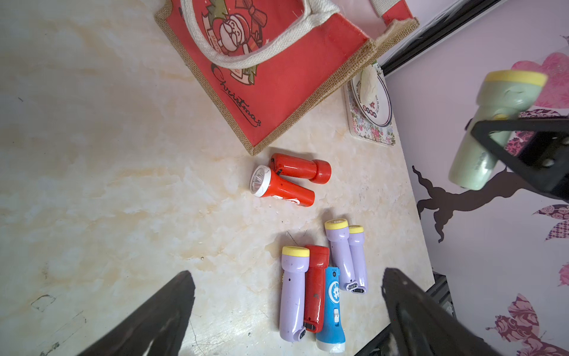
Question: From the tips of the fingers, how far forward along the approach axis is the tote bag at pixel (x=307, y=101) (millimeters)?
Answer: Approx. 176 millimeters.

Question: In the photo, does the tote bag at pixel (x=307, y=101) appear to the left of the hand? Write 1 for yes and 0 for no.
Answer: 0

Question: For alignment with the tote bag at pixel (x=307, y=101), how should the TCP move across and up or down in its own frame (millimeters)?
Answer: Right: 24 millimeters, up: 51 millimeters.

